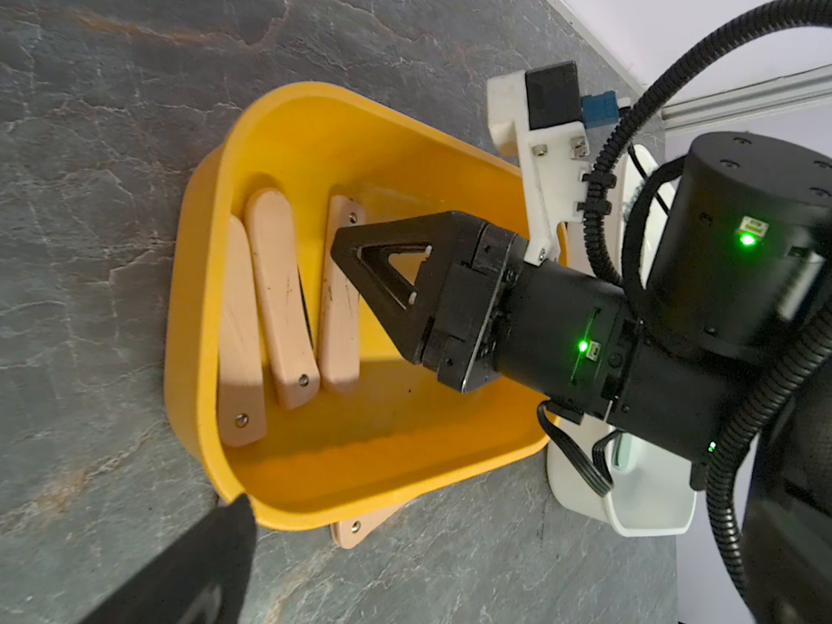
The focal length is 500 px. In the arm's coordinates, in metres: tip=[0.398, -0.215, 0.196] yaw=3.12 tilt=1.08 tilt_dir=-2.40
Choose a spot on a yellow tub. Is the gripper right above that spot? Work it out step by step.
Yellow tub: pixel (354, 453)
Spot straight below the gripper: (205, 461)
Error right in the picture ~ 0.090 m
Error up in the picture ~ -0.014 m
Picture right, in the arm's axes = (cos(yaw), sin(yaw)) = (cos(3.12), sin(3.12)) = (-1.000, 0.022)
Picture up, in the arm's axes = (-sin(yaw), cos(yaw)) = (-0.022, -1.000)
Move = error right * picture right + error up * picture up = 0.090 * (-1.000, 0.022) + (-0.014) * (-0.022, -1.000) = (-0.090, 0.016) m
Goal = tip + move = (0.398, -0.215) + (-0.090, 0.016) = (0.308, -0.199) m
Length of the move = sqrt((-0.090)**2 + 0.016**2) = 0.091 m
Lined up (within 0.02 m)? 0.091 >= 0.02, so no
